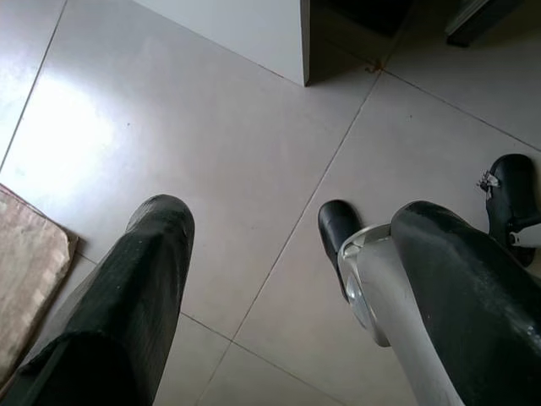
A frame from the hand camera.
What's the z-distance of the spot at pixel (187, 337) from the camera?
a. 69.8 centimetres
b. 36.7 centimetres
a
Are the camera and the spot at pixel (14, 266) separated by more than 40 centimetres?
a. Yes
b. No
a
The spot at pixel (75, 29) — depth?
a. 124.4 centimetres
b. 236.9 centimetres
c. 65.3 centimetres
c
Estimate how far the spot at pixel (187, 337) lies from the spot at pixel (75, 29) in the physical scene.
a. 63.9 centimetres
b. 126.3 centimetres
a
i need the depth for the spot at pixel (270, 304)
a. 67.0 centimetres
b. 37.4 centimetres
a
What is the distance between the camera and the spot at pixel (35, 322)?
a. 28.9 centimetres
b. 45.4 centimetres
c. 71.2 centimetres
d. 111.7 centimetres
c
